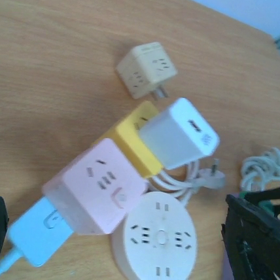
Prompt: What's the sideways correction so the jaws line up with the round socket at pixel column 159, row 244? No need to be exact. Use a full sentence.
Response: Centering the tool tip on the round socket at pixel column 159, row 244 calls for a sideways translation of 5 centimeters to the right.

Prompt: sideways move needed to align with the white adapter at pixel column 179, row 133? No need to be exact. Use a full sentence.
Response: Taken left-right from the claw, the white adapter at pixel column 179, row 133 is located 5 centimeters to the right.

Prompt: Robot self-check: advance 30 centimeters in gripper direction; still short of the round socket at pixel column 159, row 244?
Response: No.

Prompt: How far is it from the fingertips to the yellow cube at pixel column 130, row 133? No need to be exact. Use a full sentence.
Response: From the end effector fingertips to the yellow cube at pixel column 130, row 133 it is 15 centimeters.

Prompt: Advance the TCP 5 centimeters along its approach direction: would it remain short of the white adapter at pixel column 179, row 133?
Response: Yes.

